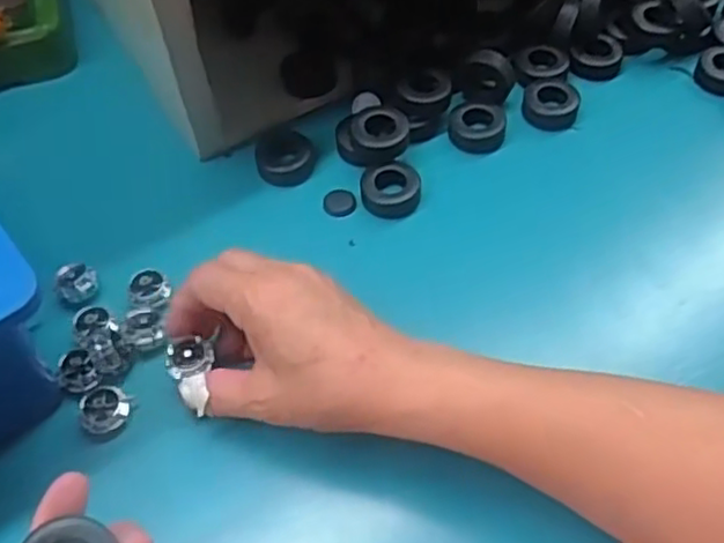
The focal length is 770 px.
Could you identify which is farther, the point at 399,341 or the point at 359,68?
the point at 359,68

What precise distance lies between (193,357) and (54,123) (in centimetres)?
25.7

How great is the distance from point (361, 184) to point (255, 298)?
0.167 metres

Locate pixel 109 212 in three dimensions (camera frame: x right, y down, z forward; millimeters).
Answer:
(-170, -40, 514)

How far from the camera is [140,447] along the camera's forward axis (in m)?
0.400

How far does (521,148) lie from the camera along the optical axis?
1.805 ft

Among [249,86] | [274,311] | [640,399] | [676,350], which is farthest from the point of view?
[249,86]

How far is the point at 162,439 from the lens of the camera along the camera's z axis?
15.81 inches

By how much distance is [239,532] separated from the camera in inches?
14.80

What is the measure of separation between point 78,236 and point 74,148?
8.5cm

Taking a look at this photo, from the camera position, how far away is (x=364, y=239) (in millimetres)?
491

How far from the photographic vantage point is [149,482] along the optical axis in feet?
1.279

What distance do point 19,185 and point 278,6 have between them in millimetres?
247

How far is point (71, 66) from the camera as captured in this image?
1.991ft

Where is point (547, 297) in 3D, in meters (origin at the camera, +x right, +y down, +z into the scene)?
(0.117, 0.016, 0.484)

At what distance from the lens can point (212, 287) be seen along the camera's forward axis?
37.7 cm

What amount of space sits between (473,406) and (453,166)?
0.246 metres

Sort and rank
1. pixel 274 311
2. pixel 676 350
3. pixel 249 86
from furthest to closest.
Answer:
pixel 249 86 > pixel 676 350 > pixel 274 311

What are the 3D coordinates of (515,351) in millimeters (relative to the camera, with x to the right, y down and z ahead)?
(93, 49, 465)

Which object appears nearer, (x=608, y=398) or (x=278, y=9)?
(x=608, y=398)

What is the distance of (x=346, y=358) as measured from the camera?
347 millimetres

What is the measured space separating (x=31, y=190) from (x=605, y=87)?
0.421m

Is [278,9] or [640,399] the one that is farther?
[278,9]
